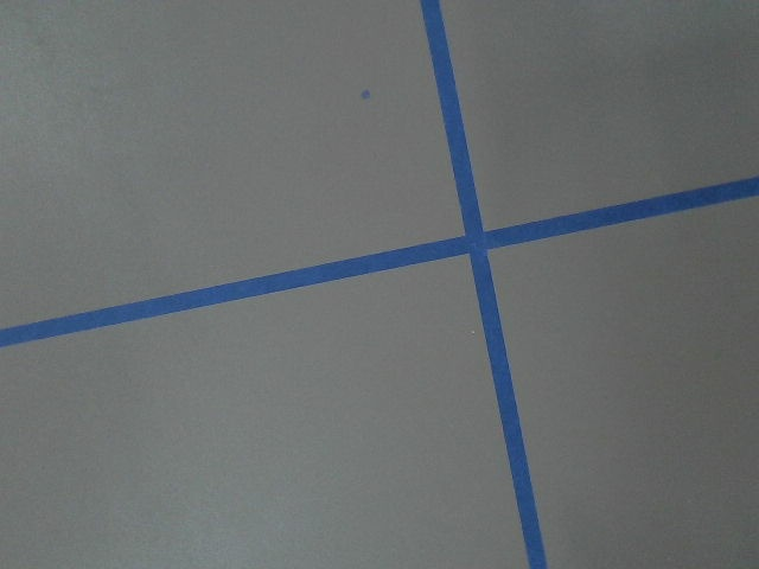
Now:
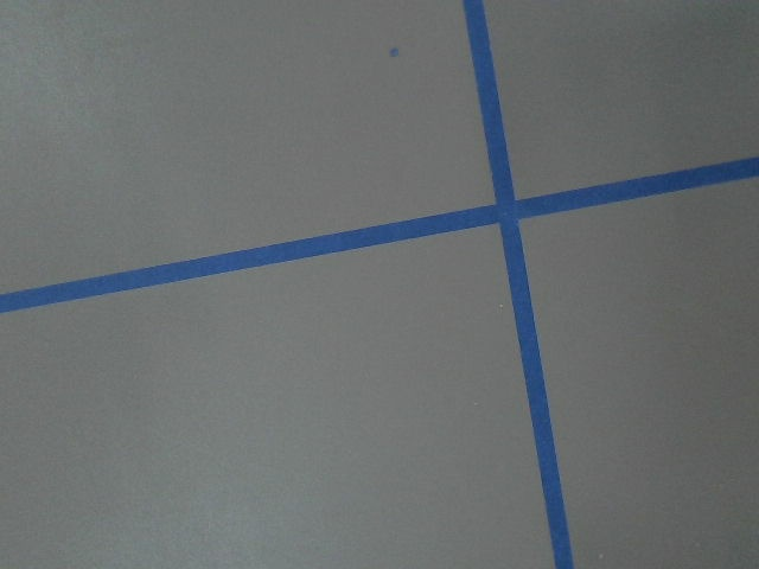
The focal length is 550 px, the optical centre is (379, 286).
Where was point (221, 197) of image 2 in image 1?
[204, 234]
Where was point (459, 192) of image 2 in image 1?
[430, 225]
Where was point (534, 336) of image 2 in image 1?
[505, 359]
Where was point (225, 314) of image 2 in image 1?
[211, 345]
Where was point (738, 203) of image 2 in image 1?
[694, 230]
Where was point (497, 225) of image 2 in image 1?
[467, 256]
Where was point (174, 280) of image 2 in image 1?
[162, 313]
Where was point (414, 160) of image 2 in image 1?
[387, 196]
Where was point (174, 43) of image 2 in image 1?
[158, 89]
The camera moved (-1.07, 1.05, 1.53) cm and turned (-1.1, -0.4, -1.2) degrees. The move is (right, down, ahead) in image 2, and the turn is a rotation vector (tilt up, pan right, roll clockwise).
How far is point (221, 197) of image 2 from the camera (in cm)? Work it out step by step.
In image 1: (204, 234)
Lens distortion: small
Without the rotation = (204, 234) rotated by (1.1, 0.4, 1.2) degrees = (209, 220)
Disparity in y = 220 - 197 = 23 px
Pixels from centre = 220 - 286 = -66 px
Depth = (focal length * move down - pixels from centre * move ahead) / disparity = (550 * 1.05 - (-66) * 1.53) / 23 = (577.5 - (-100.98)) / 23 = 678.48 / 23 = 29.5 cm
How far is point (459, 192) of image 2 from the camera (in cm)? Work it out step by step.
In image 1: (430, 225)
Lens distortion: small
Without the rotation = (430, 225) rotated by (1.1, 0.4, 1.2) degrees = (435, 215)
Disparity in x = 435 - 459 = -24 px
Pixels from centre = 435 - 379 = 56 px
Depth = (focal length * move right - pixels from centre * move ahead) / disparity = (550 * (-1.07) - 56 * 1.53) / (-24) = (-588.5 - 85.68) / (-24) = -674.18 / (-24) = 28.1 cm
